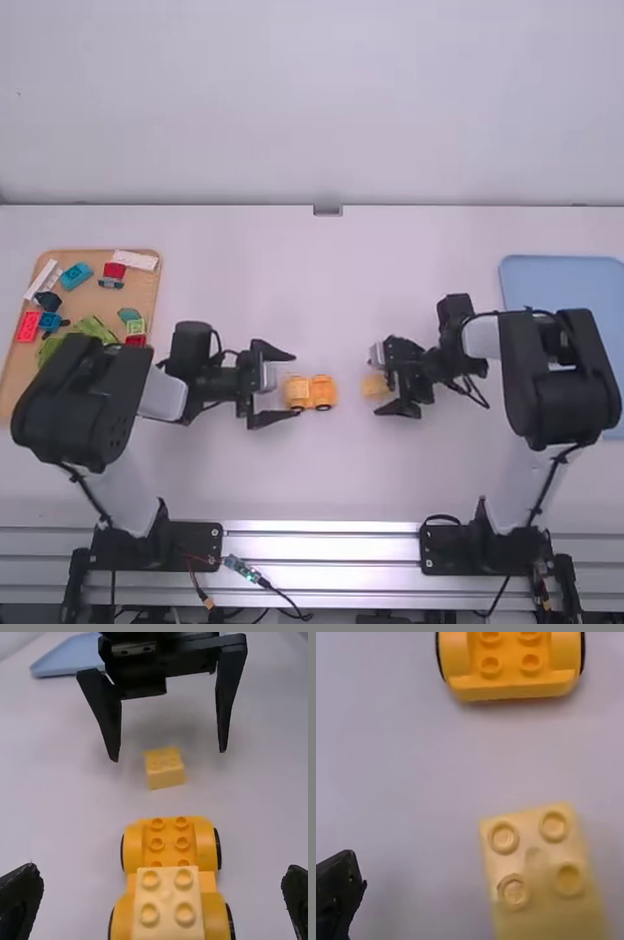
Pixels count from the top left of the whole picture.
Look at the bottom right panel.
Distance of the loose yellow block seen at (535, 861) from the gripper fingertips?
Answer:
0.7 centimetres.
